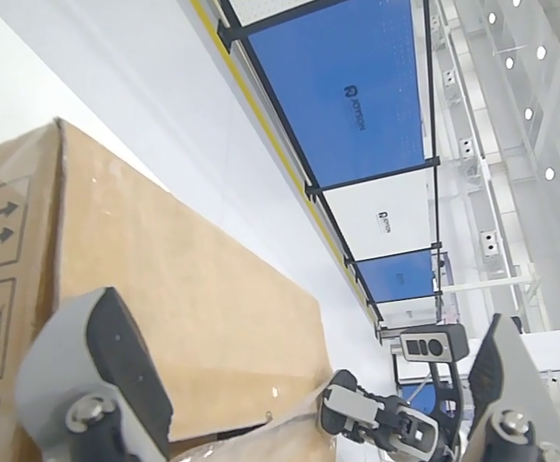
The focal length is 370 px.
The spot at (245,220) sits 88.3in from the camera.
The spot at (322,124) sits 113.5in from the camera.
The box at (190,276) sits 7.8in from the camera.
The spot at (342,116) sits 110.7in from the camera.
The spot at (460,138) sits 274.8in from the camera.
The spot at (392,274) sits 189.9in from the camera.
